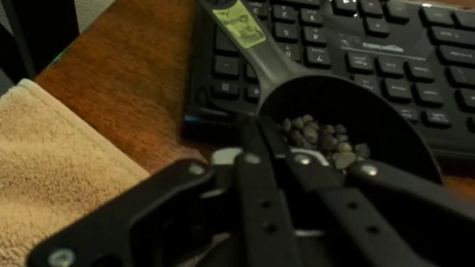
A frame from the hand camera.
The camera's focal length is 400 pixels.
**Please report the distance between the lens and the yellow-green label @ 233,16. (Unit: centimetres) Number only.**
18.5

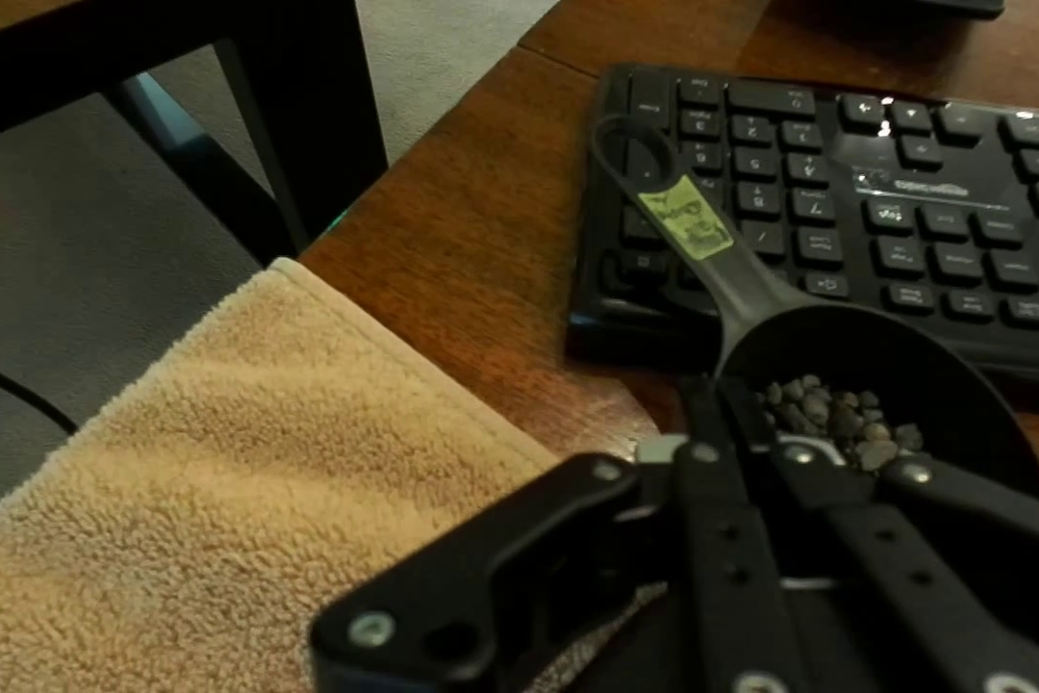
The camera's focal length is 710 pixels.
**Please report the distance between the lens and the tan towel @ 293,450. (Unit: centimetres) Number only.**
19.7

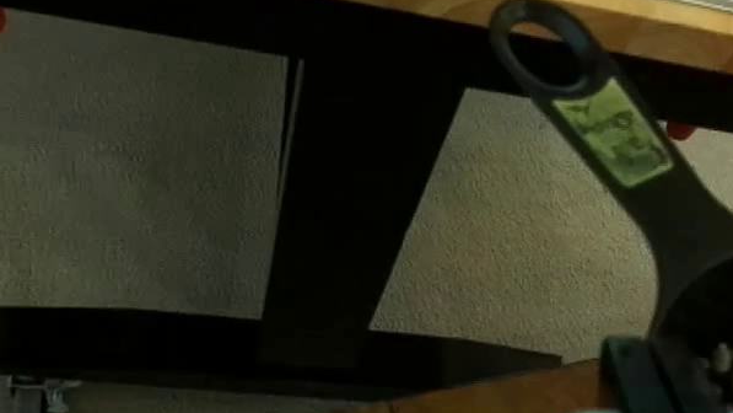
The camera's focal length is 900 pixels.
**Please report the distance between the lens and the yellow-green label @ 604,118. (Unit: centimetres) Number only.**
18.6

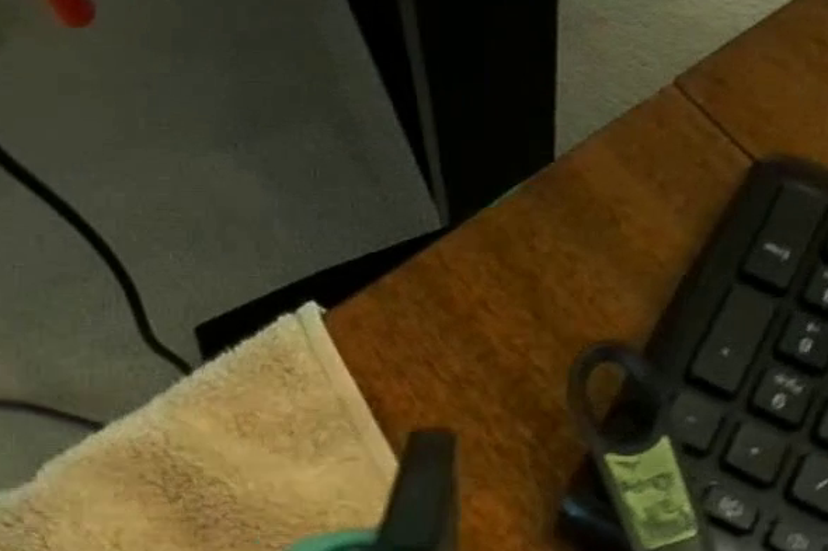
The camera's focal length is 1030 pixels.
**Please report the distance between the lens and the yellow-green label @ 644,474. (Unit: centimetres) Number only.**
25.7

